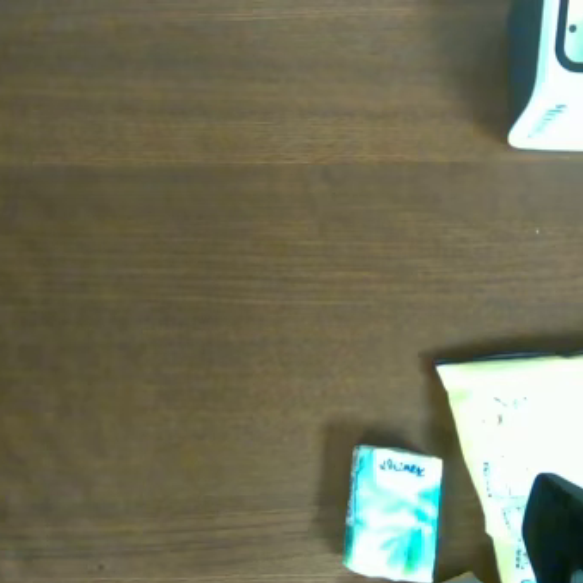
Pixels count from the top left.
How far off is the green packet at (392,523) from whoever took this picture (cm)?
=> I'd estimate 34.0 centimetres.
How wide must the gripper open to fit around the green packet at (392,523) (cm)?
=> Approximately 5.5 centimetres.
